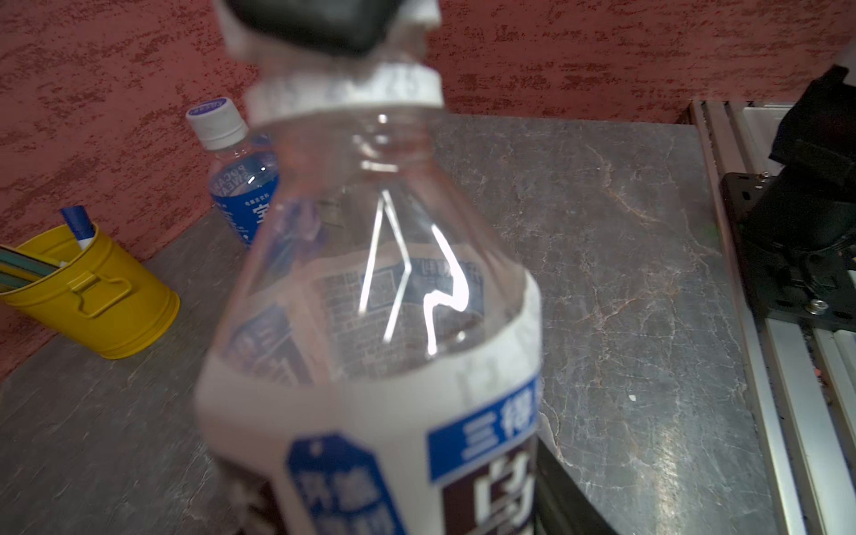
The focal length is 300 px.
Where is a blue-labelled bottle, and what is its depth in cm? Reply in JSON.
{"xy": [245, 170], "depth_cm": 21.6}
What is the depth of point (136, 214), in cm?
45.9
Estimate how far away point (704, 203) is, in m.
0.36
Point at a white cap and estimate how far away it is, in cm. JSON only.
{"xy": [215, 119], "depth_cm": 19.5}
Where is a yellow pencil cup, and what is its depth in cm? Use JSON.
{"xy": [99, 299], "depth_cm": 29.7}
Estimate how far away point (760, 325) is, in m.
0.27
